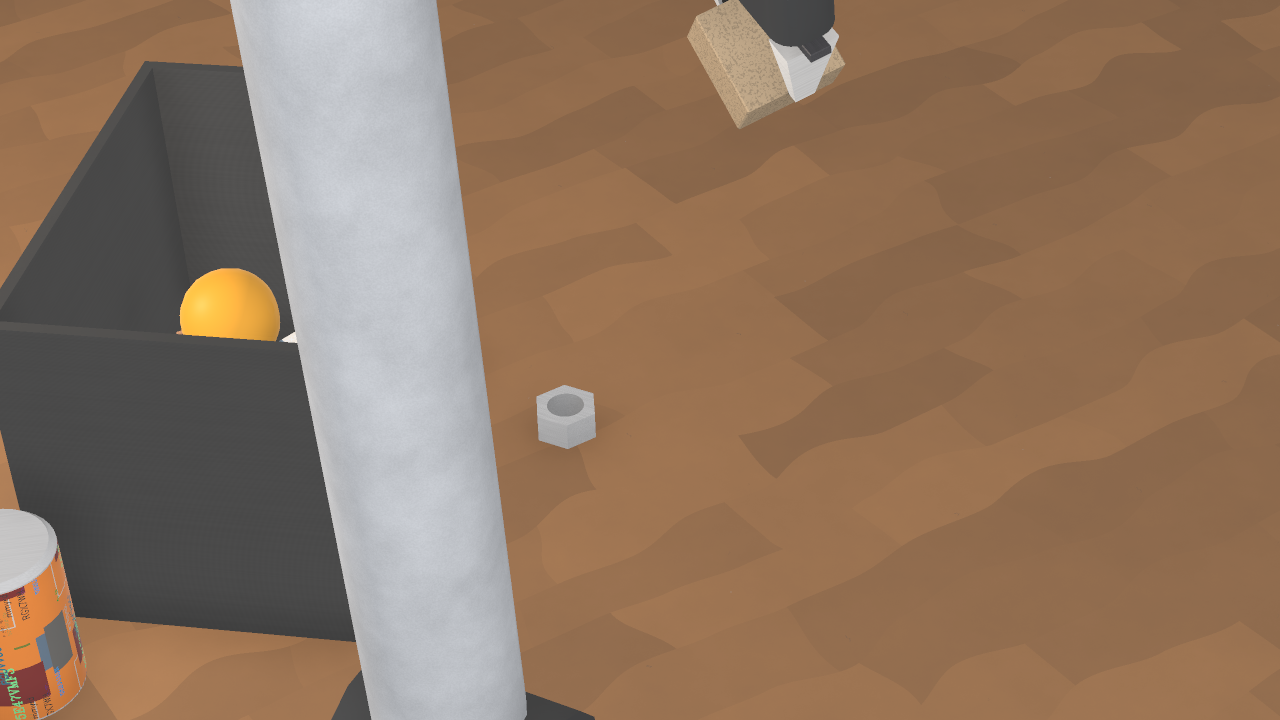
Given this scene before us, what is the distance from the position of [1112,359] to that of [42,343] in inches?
28.93

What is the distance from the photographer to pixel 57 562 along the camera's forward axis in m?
1.313

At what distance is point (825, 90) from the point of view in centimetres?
190.3

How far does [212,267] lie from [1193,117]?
31.33 inches

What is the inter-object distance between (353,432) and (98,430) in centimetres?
42.7

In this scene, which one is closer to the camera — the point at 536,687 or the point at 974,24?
the point at 536,687

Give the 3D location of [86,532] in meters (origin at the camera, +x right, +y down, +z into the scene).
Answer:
(-0.331, 0.103, 1.375)

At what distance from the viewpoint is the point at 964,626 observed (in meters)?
1.396

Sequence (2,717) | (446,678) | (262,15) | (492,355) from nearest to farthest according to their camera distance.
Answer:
1. (262,15)
2. (446,678)
3. (2,717)
4. (492,355)

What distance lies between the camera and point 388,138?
850mm

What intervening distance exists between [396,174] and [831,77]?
45.4cm

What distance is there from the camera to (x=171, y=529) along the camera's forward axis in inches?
53.64

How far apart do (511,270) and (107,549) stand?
435 mm

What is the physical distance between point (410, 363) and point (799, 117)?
99.7cm

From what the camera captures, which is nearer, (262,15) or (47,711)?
(262,15)

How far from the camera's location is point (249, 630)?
1405mm

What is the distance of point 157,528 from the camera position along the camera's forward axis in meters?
1.364

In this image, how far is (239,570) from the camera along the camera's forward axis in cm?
137.5

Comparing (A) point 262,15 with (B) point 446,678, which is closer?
(A) point 262,15

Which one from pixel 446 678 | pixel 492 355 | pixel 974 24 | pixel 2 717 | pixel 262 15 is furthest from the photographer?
pixel 974 24

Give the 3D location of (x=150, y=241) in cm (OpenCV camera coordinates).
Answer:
(-32.7, -7.9, 153.8)

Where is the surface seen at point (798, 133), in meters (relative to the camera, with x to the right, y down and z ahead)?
(0.128, -0.182, 1.851)

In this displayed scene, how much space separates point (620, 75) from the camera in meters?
1.931
